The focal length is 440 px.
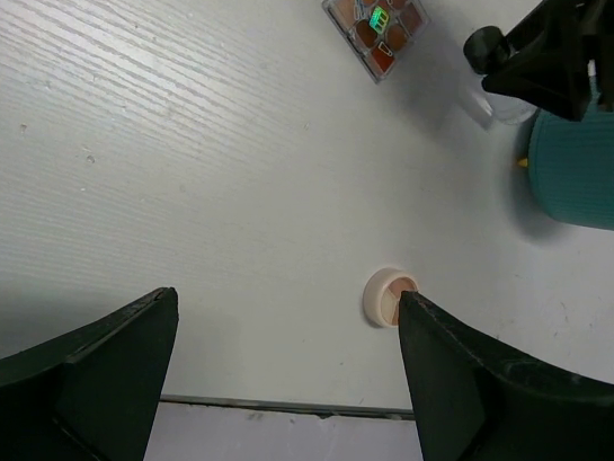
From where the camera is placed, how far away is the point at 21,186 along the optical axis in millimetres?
230

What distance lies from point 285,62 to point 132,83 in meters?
0.102

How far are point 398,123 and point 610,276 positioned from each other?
43.0 cm

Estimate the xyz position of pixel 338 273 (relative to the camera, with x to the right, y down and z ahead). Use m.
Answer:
(0.025, 0.034, 0.347)

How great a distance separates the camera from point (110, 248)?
0.257 metres

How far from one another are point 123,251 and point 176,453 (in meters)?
0.143

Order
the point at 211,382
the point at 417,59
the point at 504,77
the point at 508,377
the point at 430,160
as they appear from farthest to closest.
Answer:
the point at 430,160
the point at 417,59
the point at 504,77
the point at 211,382
the point at 508,377

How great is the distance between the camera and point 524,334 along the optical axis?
49.8 cm

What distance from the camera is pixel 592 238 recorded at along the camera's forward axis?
54.6cm

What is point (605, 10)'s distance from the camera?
23.3cm

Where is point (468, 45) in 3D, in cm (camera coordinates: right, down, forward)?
(12.4, -14.2, 34.6)

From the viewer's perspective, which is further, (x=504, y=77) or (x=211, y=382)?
(x=504, y=77)

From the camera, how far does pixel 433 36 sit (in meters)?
0.364

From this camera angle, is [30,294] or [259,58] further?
[259,58]

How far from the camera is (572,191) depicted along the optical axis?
0.401m

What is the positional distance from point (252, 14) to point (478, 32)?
176 millimetres

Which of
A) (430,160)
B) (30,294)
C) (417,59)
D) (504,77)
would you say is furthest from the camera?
(430,160)

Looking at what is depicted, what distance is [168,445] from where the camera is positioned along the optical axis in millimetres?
287

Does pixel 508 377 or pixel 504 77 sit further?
pixel 504 77

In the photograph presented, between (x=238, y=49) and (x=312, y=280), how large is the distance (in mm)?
168

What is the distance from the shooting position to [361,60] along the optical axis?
331mm

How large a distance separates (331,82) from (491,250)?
0.244m

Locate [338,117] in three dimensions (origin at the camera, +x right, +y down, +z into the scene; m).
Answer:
(0.023, -0.082, 0.327)
